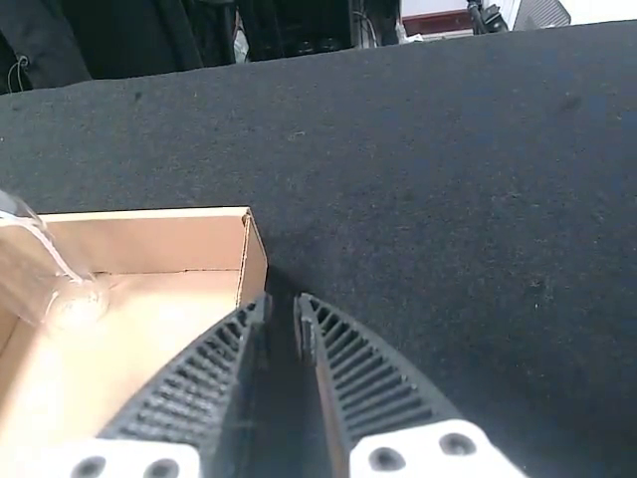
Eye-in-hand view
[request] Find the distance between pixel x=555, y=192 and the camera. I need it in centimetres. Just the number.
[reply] 28.9
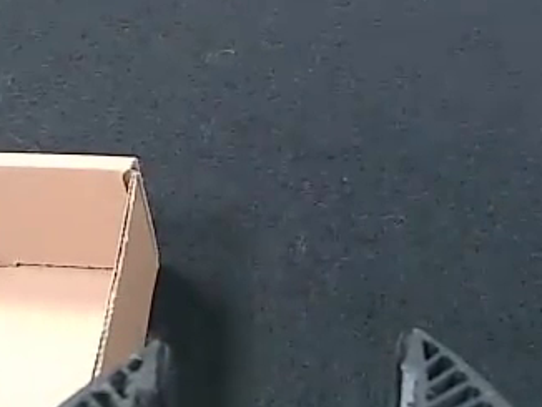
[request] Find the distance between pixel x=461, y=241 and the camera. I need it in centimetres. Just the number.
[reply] 27.5
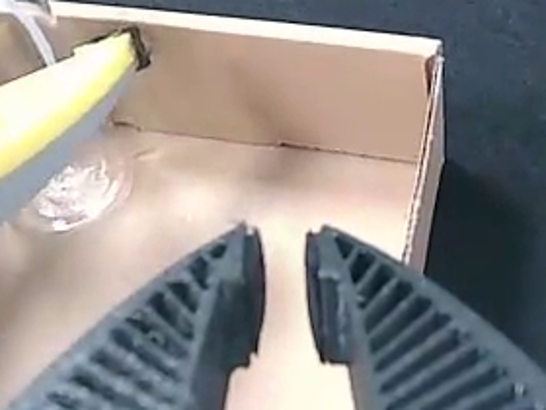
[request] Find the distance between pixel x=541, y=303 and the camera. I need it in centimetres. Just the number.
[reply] 24.5
